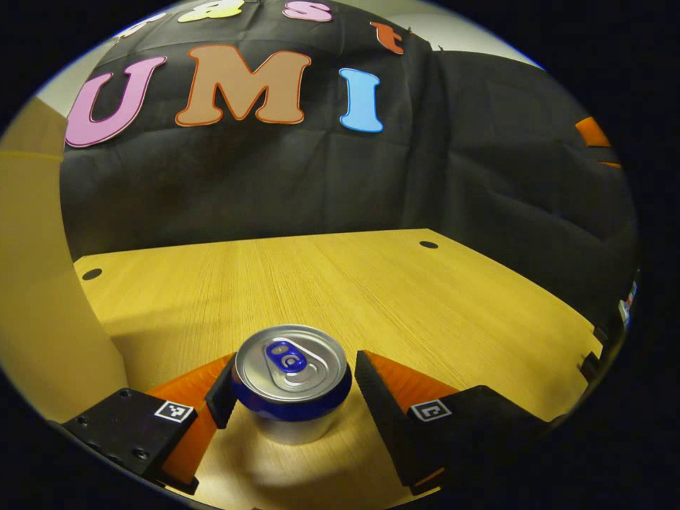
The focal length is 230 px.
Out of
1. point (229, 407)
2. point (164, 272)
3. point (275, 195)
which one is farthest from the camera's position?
point (275, 195)

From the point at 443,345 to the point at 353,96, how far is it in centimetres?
68.5

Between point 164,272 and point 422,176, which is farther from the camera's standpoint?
point 422,176

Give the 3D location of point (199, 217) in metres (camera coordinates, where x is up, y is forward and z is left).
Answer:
(0.104, 0.453, 0.332)

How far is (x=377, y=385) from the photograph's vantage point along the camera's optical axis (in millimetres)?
103

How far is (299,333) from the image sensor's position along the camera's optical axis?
0.121m

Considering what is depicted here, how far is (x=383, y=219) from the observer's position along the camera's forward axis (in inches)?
28.26

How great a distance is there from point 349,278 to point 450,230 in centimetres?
53.3

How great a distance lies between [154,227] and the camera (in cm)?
39.6

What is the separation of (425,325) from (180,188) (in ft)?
1.865

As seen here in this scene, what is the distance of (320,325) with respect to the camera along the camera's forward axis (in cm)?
26.9

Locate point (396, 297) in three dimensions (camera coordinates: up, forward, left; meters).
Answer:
(-0.077, 0.349, -0.093)

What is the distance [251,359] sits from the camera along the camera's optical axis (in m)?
0.103

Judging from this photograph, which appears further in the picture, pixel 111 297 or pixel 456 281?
pixel 456 281

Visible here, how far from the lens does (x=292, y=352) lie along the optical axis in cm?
11.0

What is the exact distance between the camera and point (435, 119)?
58.5cm

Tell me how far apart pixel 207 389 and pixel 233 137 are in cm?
53.7
